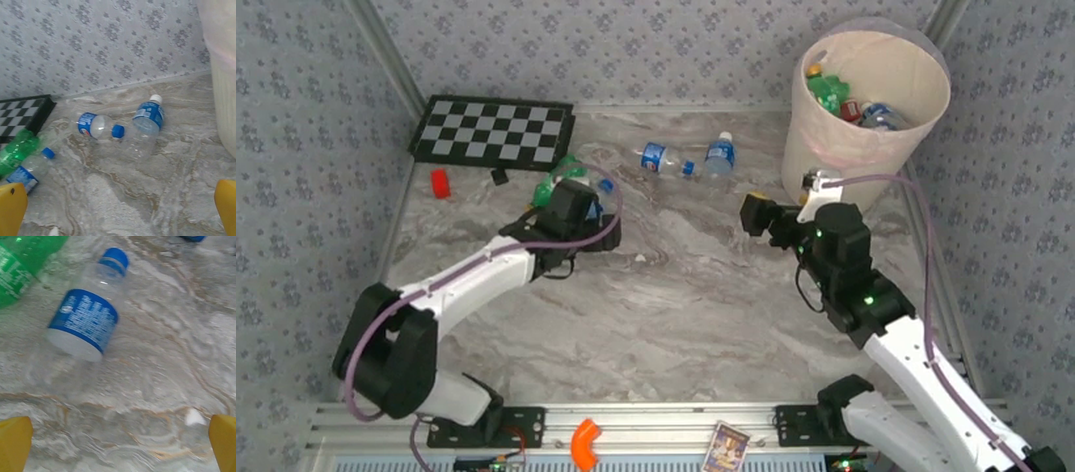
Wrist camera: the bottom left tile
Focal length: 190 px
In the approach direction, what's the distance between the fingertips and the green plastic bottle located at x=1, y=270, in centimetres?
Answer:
Approximately 10.6 cm.
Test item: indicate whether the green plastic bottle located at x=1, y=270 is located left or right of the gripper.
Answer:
I'd say left.
